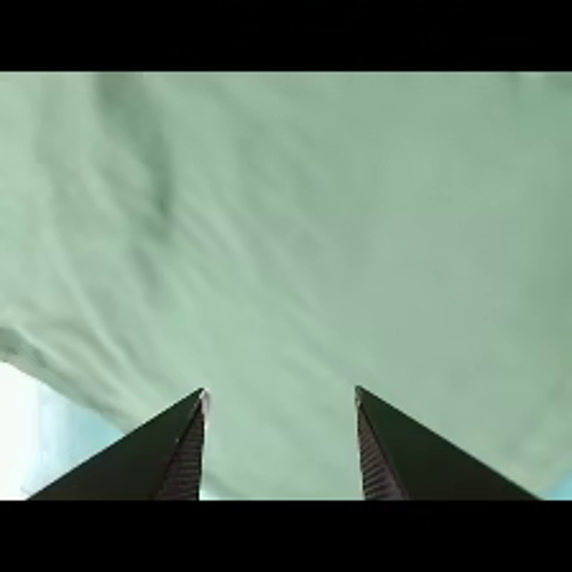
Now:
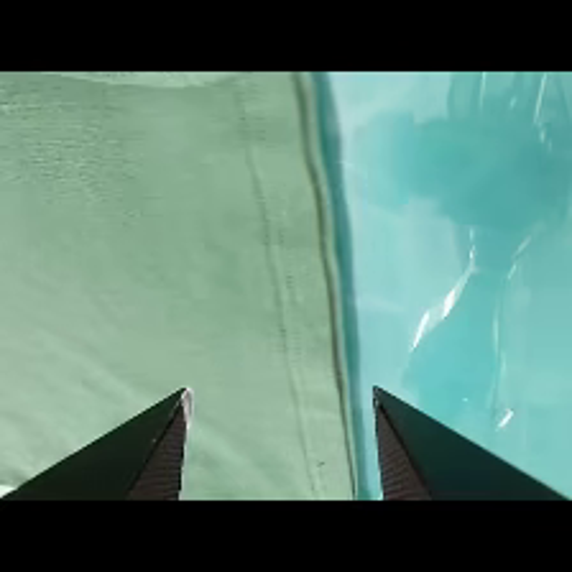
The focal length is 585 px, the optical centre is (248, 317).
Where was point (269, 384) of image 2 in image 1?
hidden
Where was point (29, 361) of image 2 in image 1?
[215, 331]
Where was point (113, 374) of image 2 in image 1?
[294, 375]
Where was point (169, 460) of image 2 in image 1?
on the gripper
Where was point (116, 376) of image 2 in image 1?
[295, 378]
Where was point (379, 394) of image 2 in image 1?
on the gripper
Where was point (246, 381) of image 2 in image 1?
hidden
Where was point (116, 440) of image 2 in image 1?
on the gripper
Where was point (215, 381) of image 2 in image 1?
hidden
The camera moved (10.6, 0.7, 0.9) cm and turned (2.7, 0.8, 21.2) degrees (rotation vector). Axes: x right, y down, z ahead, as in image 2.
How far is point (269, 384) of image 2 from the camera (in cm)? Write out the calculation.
In image 1: hidden, so can't triangulate
Estimated depth: about 28.8 cm
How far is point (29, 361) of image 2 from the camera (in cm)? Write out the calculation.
In image 1: (215, 331)
Lens distortion: small
Corrected for the turn = (215, 331) rotated by (-2.7, -0.8, -21.2) degrees = (219, 371)
Disparity in x = 219 - 29 = 190 px
Pixels from centre = 219 - 248 = -29 px
Depth = (focal length * move right - pixels from centre * move ahead) / disparity = (585 * 10.6 - (-29) * 0.9) / 190 = (6201 - (-26.1)) / 190 = 6227.1 / 190 = 32.8 cm
